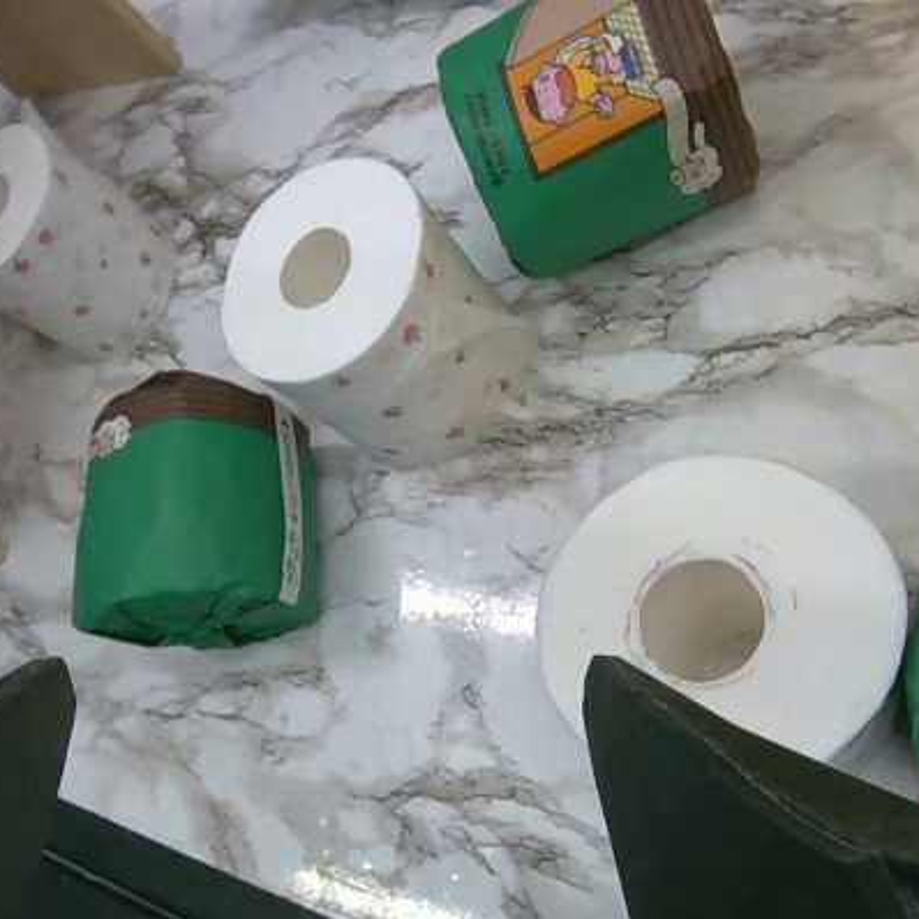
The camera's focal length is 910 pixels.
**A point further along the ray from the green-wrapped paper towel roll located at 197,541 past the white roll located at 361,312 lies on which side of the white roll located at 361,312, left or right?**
Right

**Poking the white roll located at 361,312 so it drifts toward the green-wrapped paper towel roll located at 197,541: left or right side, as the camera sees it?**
Right

